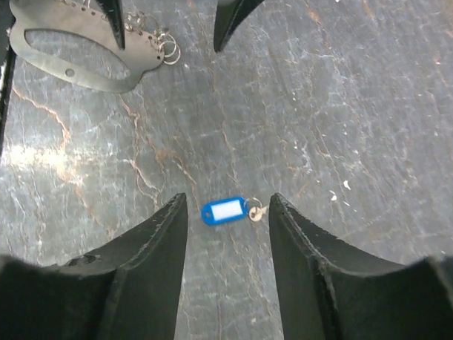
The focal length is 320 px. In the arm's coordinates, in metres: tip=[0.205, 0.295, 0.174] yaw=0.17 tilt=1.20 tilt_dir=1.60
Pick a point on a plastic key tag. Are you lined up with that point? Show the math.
Plastic key tag: at (225, 210)
Where the gripper would land, going straight down: (169, 228)
Offset right in the image: about 0.052 m
Offset up in the image: about 0.018 m
Image right, in the arm's axes = (cos(yaw), sin(yaw)) = (cos(0.17), sin(0.17)) = (0.986, 0.169)
Image up, in the arm's axes = (-sin(yaw), cos(yaw)) = (-0.169, 0.986)
Move = offset right * image right + offset up * image up = 0.052 * (0.986, 0.169) + 0.018 * (-0.169, 0.986) = (0.048, 0.027) m
Goal = tip + move = (0.205, 0.295) + (0.048, 0.027) = (0.253, 0.322) m
Length of the move = sqrt(0.048^2 + 0.027^2) = 0.055 m
Lined up (within 0.02 m)? 0.055 >= 0.02, so no
